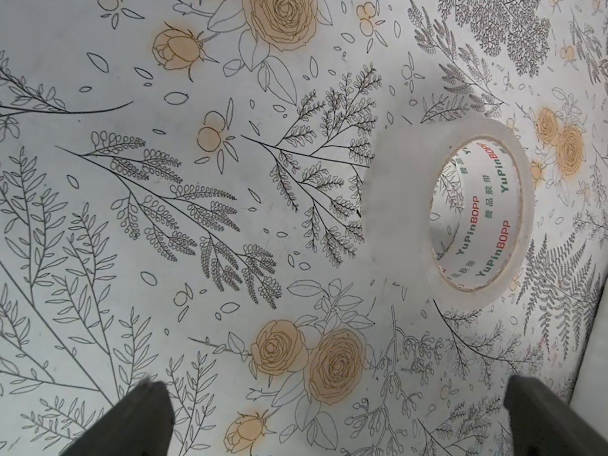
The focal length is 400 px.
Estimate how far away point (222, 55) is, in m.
0.182
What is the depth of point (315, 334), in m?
0.215
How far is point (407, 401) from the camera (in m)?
0.253
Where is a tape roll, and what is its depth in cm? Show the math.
Pixel: (494, 175)
Edges: (363, 189), (531, 224)
Size in the image = √((531 - 363)² + (224 - 189)²) = 172 px
Real size ≈ 10.4 cm
Depth = focal length · real size / size in the image = 400 · 10.4 / 172 = 24.2 cm
